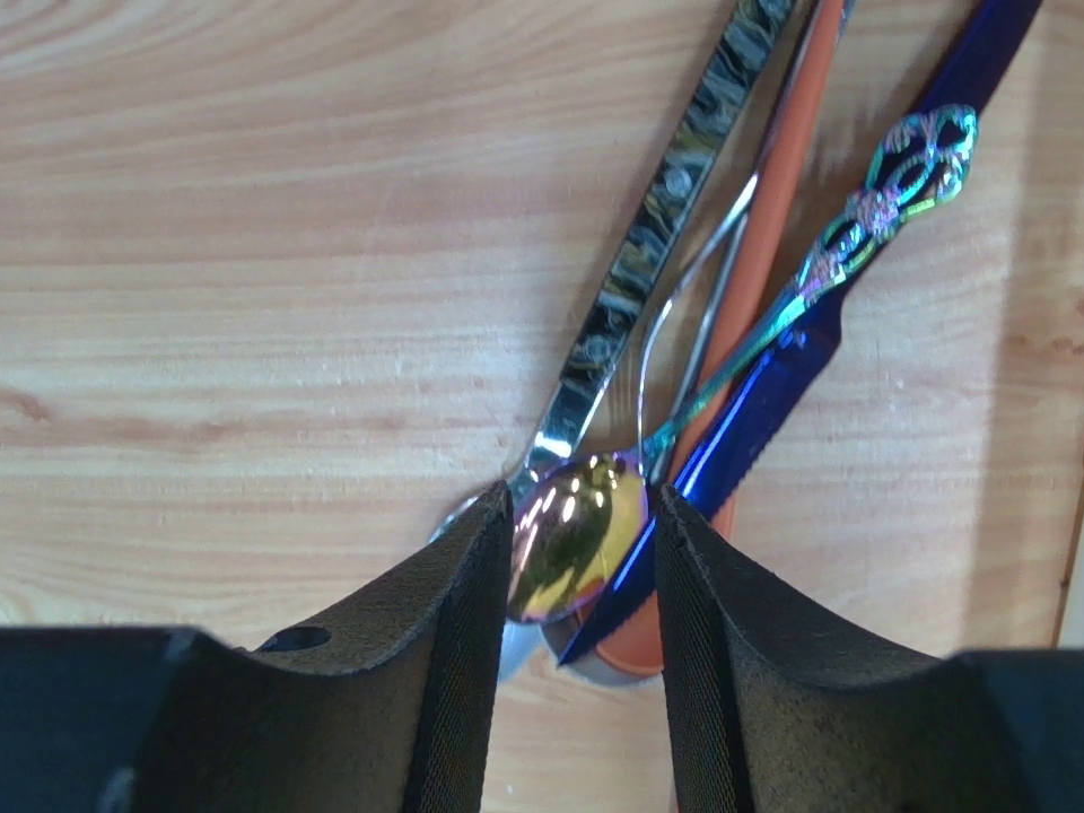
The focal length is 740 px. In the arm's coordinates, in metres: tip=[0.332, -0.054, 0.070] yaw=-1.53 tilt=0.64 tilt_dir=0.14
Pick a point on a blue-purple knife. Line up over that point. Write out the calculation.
Blue-purple knife: pixel (778, 382)
Spot straight below the gripper: (599, 429)
Offset right in the image ≈ 0.047 m
Offset up in the image ≈ 0.018 m
Image right, in the arm's axes = (cos(yaw), sin(yaw)) = (cos(-1.53), sin(-1.53)) = (0.041, -0.999)
Image up, in the arm's axes = (-sin(yaw), cos(yaw)) = (0.999, 0.041)
Move = offset right × image right + offset up × image up = 0.047 × (0.041, -0.999) + 0.018 × (0.999, 0.041) = (0.020, -0.046) m
Goal = tip + move = (0.332, -0.054) + (0.020, -0.046) = (0.352, -0.100) m
Distance to move = √(0.020² + (-0.046)²) = 0.050 m
Already lined up (within 0.02 m)? 0.050 ≥ 0.02, so no
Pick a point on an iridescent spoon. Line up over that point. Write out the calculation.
Iridescent spoon: pixel (579, 539)
Spot straight below the gripper: (599, 429)
Offset right in the image ≈ -0.004 m
Offset up in the image ≈ -0.025 m
Image right, in the arm's axes = (cos(yaw), sin(yaw)) = (cos(-1.53), sin(-1.53)) = (0.041, -0.999)
Image up, in the arm's axes = (-sin(yaw), cos(yaw)) = (0.999, 0.041)
Move = offset right × image right + offset up × image up = -0.004 × (0.041, -0.999) + (-0.025) × (0.999, 0.041) = (-0.025, 0.003) m
Goal = tip + move = (0.332, -0.054) + (-0.025, 0.003) = (0.307, -0.051) m
Distance to move = √((-0.025)² + 0.003²) = 0.025 m
Already lined up (within 0.02 m)? 0.025 ≥ 0.02, so no
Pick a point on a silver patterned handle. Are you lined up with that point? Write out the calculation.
Silver patterned handle: pixel (648, 271)
Spot straight below the gripper: (599, 429)
Offset right in the image ≈ 0.013 m
Offset up in the image ≈ 0.046 m
Image right, in the arm's axes = (cos(yaw), sin(yaw)) = (cos(-1.53), sin(-1.53)) = (0.041, -0.999)
Image up, in the arm's axes = (-sin(yaw), cos(yaw)) = (0.999, 0.041)
Move = offset right × image right + offset up × image up = 0.013 × (0.041, -0.999) + 0.046 × (0.999, 0.041) = (0.046, -0.011) m
Goal = tip + move = (0.332, -0.054) + (0.046, -0.011) = (0.378, -0.065) m
Distance to move = √(0.046² + (-0.011)²) = 0.047 m
Lined up (within 0.02 m)? 0.047 ≥ 0.02, so no
